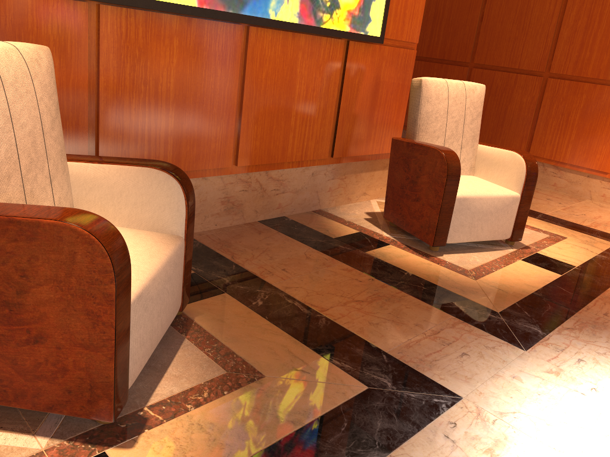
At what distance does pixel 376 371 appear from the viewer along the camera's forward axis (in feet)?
6.14

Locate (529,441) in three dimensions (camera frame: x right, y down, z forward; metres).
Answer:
(0.68, 0.72, 1.61)

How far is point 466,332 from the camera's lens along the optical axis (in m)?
2.22

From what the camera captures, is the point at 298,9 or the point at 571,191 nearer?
the point at 298,9

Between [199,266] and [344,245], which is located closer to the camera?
[199,266]

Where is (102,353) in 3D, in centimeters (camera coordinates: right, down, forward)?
(-52, 37, 135)

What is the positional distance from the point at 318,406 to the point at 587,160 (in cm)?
429

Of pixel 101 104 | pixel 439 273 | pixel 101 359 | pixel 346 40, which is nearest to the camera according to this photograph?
pixel 101 359

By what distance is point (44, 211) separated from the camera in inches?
51.2

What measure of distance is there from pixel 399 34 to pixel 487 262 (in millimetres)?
1661

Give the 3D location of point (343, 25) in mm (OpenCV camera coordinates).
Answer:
(227, -1076, 3124)

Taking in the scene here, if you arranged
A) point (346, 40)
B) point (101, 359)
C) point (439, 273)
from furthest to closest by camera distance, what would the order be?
1. point (346, 40)
2. point (439, 273)
3. point (101, 359)

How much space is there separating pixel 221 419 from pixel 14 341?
60 cm

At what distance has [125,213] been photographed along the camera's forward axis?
1.90m

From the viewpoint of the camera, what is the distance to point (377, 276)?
8.74ft

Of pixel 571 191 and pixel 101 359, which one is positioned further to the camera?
pixel 571 191

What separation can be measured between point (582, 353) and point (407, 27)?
2413mm

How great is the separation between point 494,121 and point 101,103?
169 inches

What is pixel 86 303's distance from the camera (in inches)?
51.5

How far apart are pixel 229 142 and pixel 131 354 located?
1.58 metres

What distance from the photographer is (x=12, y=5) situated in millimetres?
1965

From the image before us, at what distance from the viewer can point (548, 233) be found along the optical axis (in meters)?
3.75

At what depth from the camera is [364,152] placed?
3737mm
